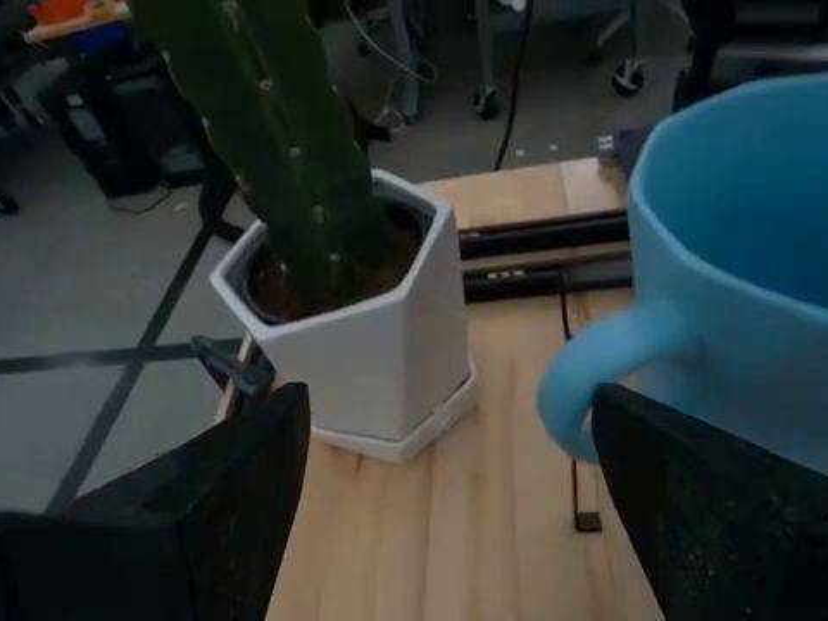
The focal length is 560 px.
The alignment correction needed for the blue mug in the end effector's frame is 5.3 centimetres to the right and 2.0 centimetres up.
